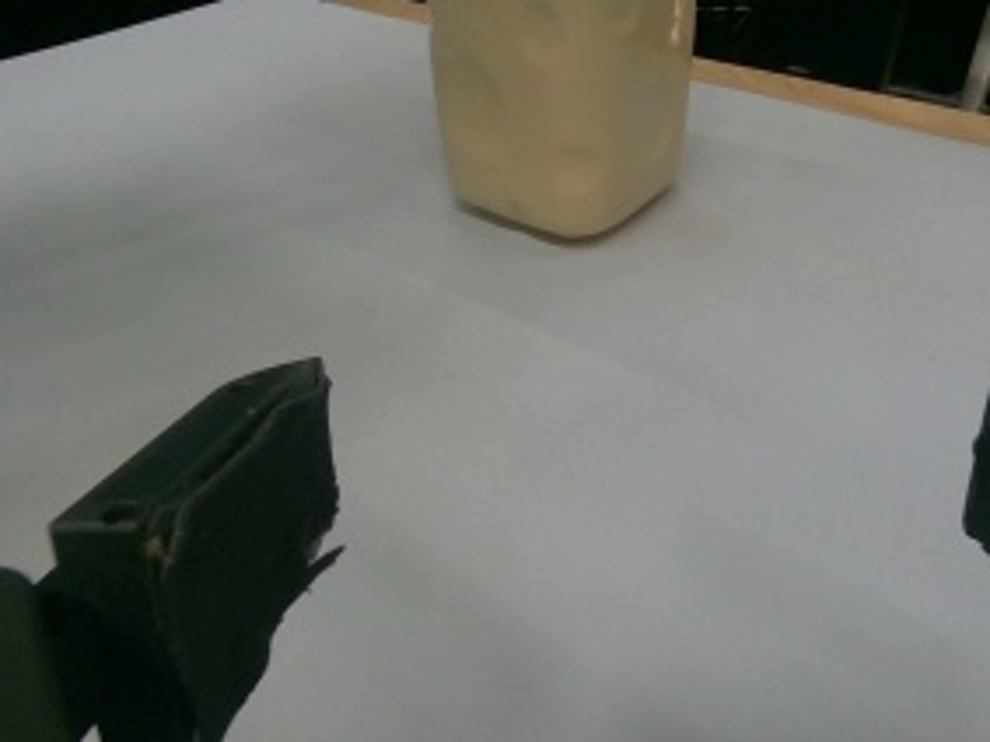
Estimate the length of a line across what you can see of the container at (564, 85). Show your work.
Real size: about 9.8 cm
Opposite edges: (435, 91), (687, 91)
Size in the image = 687 - 435 = 252 px
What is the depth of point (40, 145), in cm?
39.2
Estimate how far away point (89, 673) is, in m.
0.065
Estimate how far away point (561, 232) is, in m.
0.298
